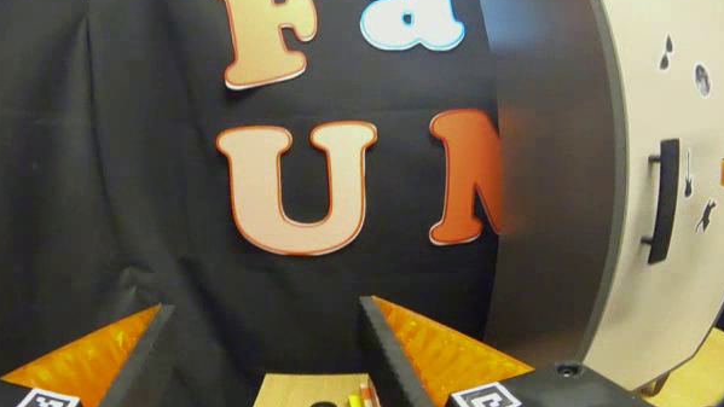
Question: At what distance from the camera does the point at <33, 335> appear? I need it in millimetres. No need to be exact.
Answer: Roughly 448 mm.

Question: Identify whichever of the point at <389, 108> and the point at <146, 368> lies farther from the camera.
Answer: The point at <389, 108> is farther.

Question: Depth reading at the point at <223, 102>? I need it in millimetres. No need to be exact.
Answer: Approximately 759 mm.

Question: How far off is the point at <274, 374> from whoever took this picture? I need it in millimetres. No need to be exact.
Answer: The point at <274, 374> sits about 852 mm away.

Question: Along the viewing direction, how far away is the point at <377, 156>? I need it in millimetres. No need to be exact.
Answer: 785 mm, roughly.

Question: Could you work out the distance between the point at <33, 335> and the point at <146, 368>? I need it in millimetres. No need to be exact.
Answer: roughly 620 mm

Question: quick q: the point at <129, 79> under 400 mm from the cam? Yes or no?
Answer: No

